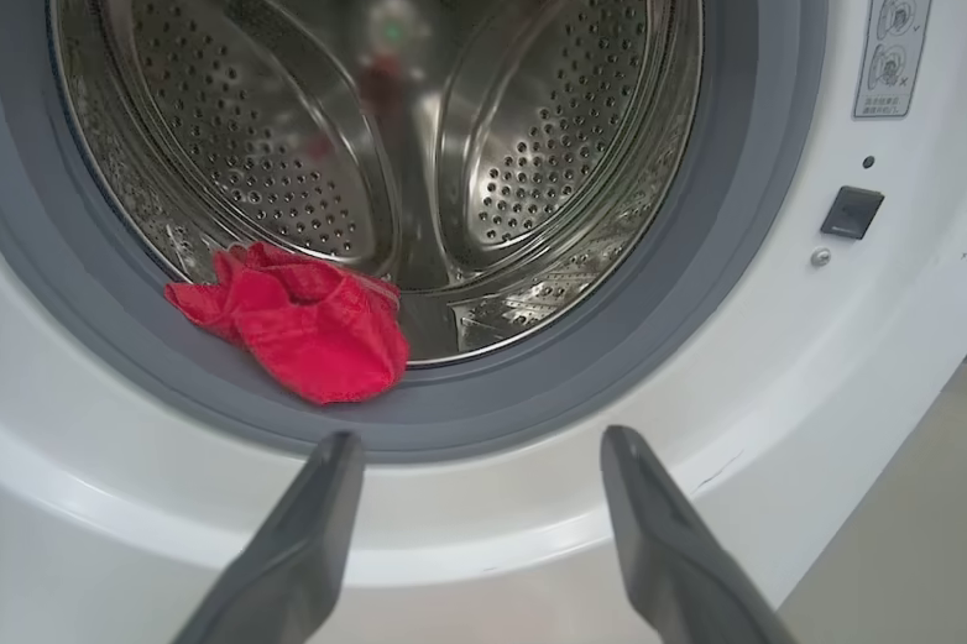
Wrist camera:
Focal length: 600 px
From the lens, the red garment at (296, 308) is about 33.6 cm away.
The estimate for the length of the red garment at (296, 308) is 12.9 cm.
